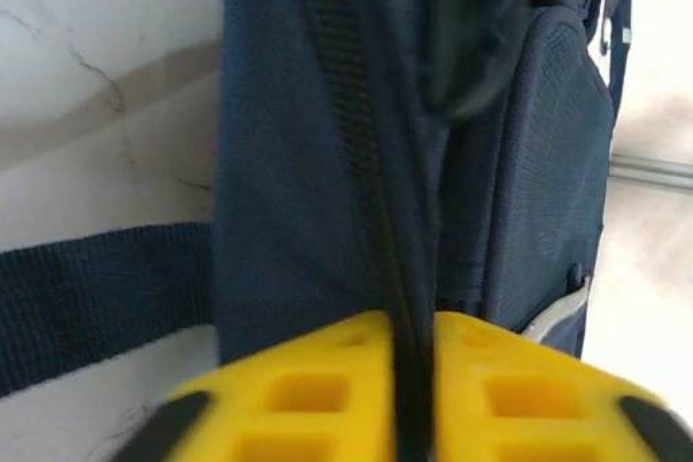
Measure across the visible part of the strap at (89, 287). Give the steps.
Real size ~ 3.1 cm
Edges: (81, 239), (103, 360)
Apparent size = sqrt((103 - 81)**2 + (360 - 239)**2) = 123 px
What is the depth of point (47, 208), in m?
0.12
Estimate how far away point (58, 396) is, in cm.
13.3
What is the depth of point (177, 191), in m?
0.15
